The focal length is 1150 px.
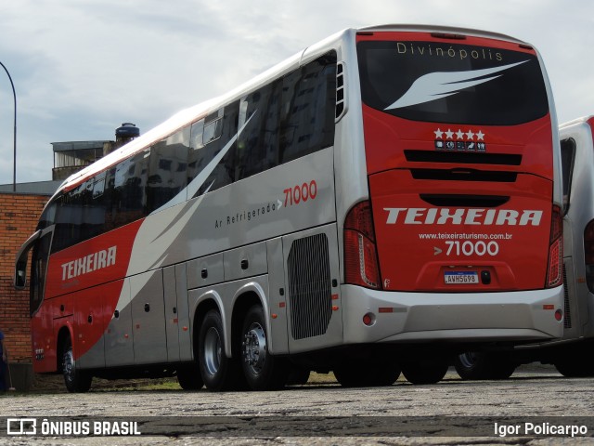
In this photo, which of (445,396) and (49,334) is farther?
(49,334)

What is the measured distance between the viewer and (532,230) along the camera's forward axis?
1199cm

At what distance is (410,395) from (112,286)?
358 inches

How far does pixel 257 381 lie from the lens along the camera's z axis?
42.3 feet

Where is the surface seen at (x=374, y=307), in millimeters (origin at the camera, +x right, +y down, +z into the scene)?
(756, 820, 11258)

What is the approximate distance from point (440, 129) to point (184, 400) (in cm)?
389

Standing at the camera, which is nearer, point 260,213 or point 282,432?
point 282,432

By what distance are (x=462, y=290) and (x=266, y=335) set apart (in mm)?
2340

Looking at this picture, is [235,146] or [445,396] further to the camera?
[235,146]

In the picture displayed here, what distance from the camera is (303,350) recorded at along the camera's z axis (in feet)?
39.2

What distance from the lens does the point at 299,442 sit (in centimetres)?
543

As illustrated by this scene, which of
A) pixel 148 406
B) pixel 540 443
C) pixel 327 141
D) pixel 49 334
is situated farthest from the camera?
pixel 49 334

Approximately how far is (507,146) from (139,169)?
6473 millimetres

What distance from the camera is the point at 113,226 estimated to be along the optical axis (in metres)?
17.4

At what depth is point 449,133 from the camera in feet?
38.2

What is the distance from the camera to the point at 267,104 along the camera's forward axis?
42.6 ft

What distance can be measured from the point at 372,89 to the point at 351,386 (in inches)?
183

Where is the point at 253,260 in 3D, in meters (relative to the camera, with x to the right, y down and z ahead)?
(-0.49, 0.43, 13.06)

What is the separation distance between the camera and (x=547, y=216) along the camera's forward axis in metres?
12.1

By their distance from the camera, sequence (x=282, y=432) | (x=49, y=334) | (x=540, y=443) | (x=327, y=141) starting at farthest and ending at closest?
(x=49, y=334) > (x=327, y=141) > (x=282, y=432) > (x=540, y=443)

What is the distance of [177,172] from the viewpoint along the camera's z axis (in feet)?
49.8

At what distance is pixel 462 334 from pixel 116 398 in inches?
139

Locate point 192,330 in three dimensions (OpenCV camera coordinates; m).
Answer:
(-1.32, 1.36, 14.62)
